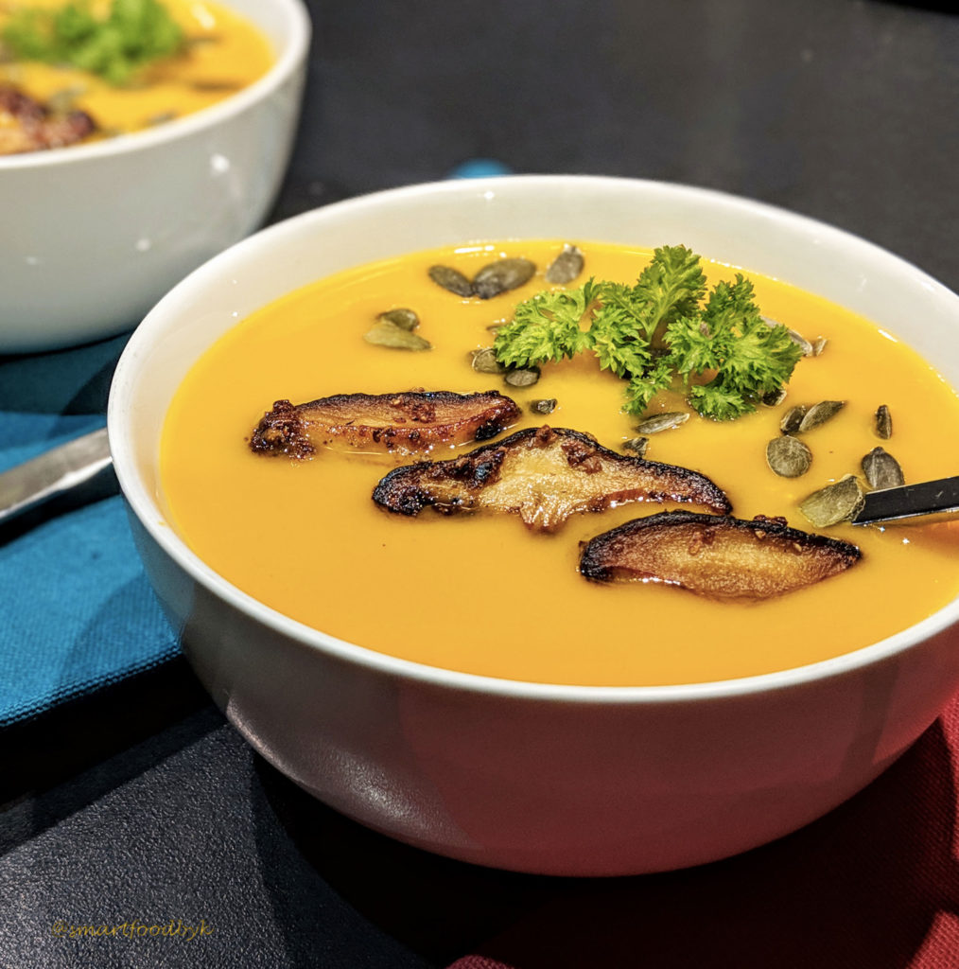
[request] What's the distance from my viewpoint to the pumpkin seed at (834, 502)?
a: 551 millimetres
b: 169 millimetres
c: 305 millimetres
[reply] c
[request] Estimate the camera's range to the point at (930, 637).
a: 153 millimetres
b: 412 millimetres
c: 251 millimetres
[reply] c
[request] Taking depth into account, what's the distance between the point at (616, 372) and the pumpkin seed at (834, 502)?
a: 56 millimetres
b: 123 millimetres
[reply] a
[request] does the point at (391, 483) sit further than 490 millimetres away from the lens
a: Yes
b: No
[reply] b
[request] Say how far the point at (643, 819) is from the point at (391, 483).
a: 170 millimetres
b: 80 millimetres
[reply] b
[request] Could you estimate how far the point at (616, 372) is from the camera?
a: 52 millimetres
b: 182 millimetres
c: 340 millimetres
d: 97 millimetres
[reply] c
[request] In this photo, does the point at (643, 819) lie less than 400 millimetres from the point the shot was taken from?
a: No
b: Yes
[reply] b
